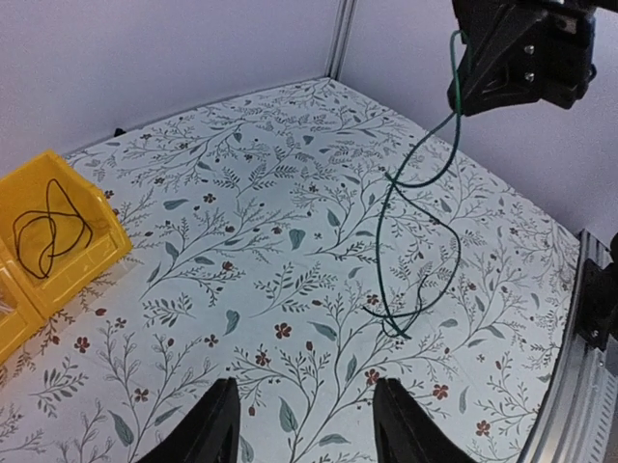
Which is nearer to us in this shot, the spot at pixel [145, 439] or the spot at pixel [55, 155]?
the spot at pixel [145, 439]
Given the spot at pixel [319, 210] and the spot at pixel [273, 54], return the one closer to the camera.
the spot at pixel [319, 210]
which one closer to camera, the spot at pixel [28, 150] or the spot at pixel [205, 359]?
the spot at pixel [205, 359]
So how far away from us is the spot at pixel [290, 186] in this picture? No need to be exact.
45 centimetres
In the actual world, the spot at pixel [55, 155] is how far from the spot at pixel [273, 54]? No need to be exact.
51 centimetres
